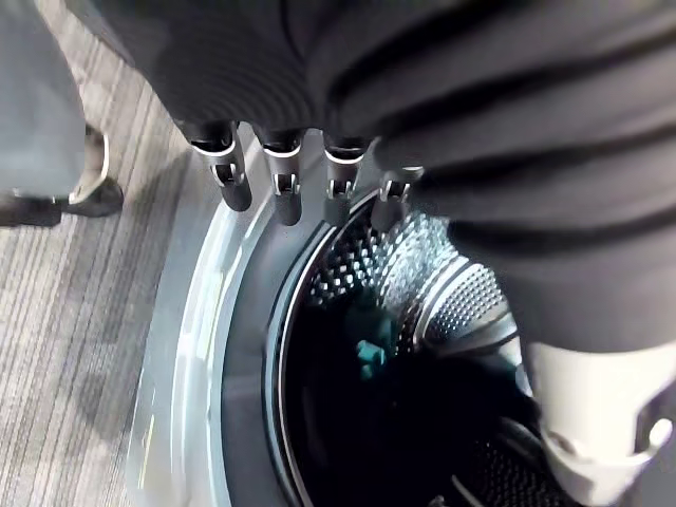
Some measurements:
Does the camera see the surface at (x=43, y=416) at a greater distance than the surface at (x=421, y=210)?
Yes
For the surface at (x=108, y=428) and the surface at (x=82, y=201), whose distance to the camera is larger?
The surface at (x=108, y=428)
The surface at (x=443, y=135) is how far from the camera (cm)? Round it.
5 cm
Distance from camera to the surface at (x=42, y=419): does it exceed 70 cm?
No
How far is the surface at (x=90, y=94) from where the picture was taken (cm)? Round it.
43 cm
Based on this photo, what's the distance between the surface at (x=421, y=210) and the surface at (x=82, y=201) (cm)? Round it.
46 cm
